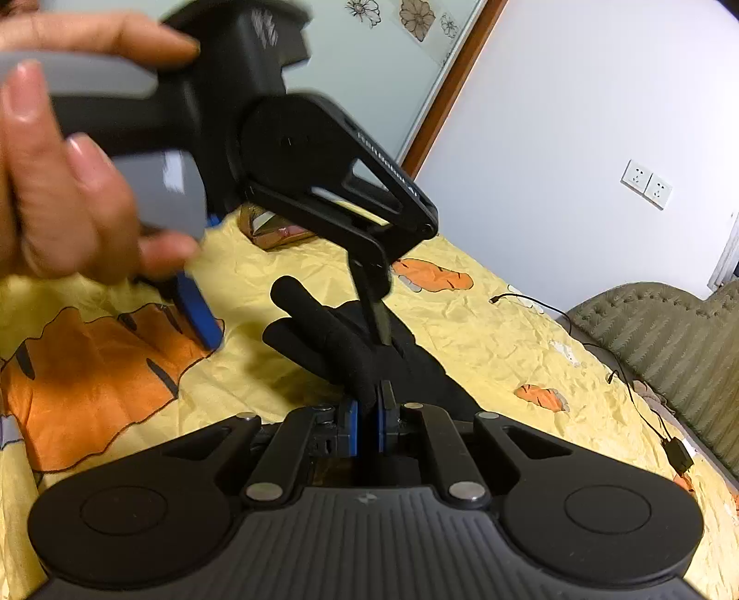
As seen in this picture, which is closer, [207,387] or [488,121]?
[207,387]

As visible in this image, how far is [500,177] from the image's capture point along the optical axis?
106.5 cm

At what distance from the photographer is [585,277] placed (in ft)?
3.06

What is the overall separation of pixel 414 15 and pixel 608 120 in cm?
71.8

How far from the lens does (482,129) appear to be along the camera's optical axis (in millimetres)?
1070

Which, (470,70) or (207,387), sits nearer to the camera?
(207,387)

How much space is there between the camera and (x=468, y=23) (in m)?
0.95

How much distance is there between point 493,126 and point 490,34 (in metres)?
0.42

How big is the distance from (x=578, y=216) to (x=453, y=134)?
541 millimetres

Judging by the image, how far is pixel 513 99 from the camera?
985 mm

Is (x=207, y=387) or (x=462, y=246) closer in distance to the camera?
(x=207, y=387)

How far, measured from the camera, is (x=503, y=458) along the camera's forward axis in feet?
0.22

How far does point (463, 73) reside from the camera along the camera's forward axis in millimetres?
1036

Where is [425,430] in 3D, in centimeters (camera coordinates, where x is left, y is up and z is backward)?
(-1.5, -3.1, -8.3)

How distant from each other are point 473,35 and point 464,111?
1.122 feet

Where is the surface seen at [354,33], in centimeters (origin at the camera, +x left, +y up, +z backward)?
(3.8, 75.4, -72.8)

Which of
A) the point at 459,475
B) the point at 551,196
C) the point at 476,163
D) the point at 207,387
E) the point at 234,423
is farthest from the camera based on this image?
the point at 476,163

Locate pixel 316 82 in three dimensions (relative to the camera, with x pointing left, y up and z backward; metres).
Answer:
(0.137, 0.601, -0.772)

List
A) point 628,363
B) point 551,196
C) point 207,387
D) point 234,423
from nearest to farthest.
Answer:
1. point 234,423
2. point 207,387
3. point 628,363
4. point 551,196

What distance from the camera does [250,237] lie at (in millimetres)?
370

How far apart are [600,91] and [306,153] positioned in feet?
4.04

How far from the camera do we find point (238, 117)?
0.404 feet

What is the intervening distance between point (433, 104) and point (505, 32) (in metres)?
0.45
